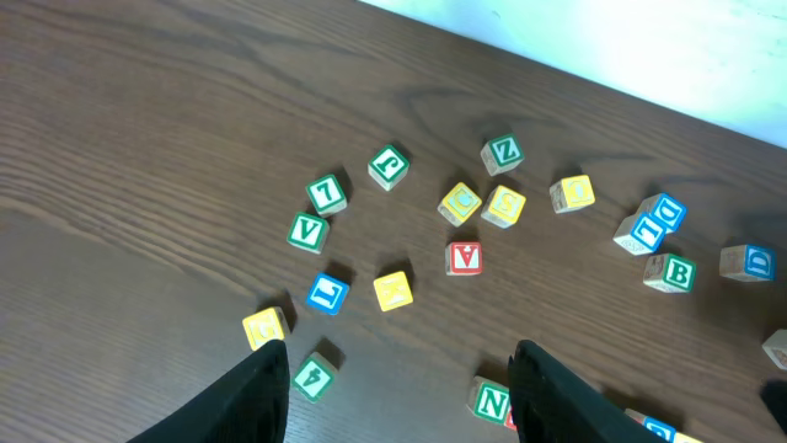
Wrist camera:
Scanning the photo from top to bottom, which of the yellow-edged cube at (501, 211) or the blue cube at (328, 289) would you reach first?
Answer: the yellow-edged cube
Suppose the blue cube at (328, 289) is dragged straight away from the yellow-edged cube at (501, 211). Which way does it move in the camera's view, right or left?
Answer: left
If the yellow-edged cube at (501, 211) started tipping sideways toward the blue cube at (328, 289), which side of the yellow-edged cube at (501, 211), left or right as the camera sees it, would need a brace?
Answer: left
